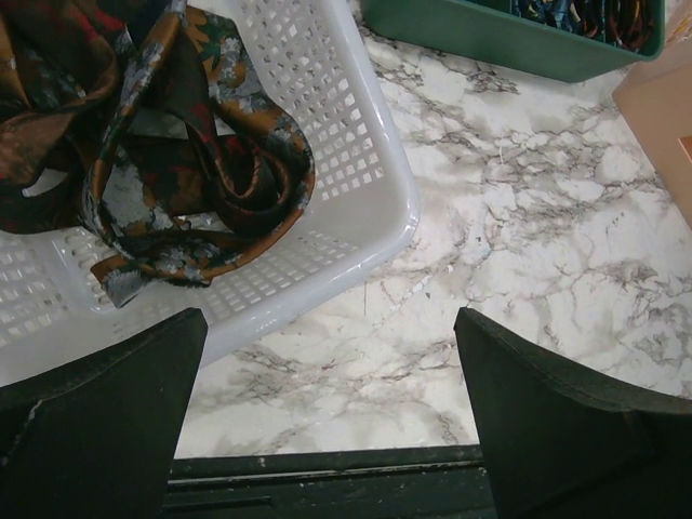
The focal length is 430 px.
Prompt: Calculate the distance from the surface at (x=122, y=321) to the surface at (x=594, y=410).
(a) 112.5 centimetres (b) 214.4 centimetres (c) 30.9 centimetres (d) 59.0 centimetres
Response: (c)

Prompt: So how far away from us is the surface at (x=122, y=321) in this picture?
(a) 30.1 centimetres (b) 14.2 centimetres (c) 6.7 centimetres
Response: (a)

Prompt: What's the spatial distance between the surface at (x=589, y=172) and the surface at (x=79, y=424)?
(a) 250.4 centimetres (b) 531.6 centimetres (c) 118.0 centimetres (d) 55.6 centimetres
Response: (d)

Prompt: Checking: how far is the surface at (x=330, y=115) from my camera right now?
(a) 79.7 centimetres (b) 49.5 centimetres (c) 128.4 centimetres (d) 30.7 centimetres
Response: (d)

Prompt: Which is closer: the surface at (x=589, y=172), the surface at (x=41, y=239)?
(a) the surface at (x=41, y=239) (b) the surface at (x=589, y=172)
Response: (a)

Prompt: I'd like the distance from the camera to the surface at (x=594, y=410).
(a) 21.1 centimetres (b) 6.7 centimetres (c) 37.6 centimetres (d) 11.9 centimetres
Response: (b)

